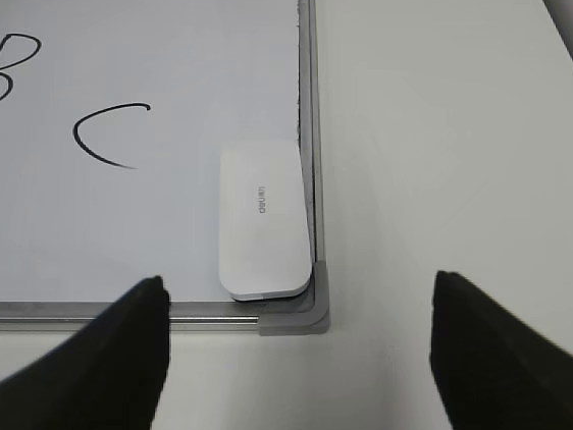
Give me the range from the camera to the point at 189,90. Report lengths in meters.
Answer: 0.464 m
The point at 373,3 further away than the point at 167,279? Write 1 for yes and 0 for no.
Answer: 1
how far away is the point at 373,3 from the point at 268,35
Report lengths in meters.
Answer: 0.131 m
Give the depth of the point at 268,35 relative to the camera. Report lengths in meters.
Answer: 0.512 m
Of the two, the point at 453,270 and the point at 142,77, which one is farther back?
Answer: the point at 142,77
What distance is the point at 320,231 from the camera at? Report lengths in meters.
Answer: 0.376 m
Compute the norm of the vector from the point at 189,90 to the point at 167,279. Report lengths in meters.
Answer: 0.195 m
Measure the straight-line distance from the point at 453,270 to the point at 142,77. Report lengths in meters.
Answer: 0.327 m
